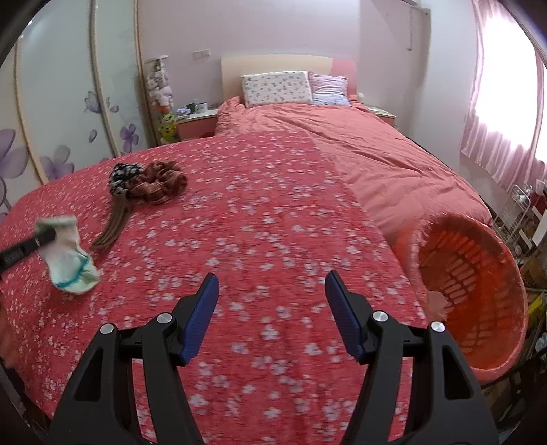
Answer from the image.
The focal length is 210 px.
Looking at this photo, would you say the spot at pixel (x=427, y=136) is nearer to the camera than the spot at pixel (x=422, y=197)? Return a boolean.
False
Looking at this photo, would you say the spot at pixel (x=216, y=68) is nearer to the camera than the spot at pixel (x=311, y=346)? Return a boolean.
False
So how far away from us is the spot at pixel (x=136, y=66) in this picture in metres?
About 1.34 m
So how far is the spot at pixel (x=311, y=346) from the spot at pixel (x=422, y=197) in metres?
About 0.82 m
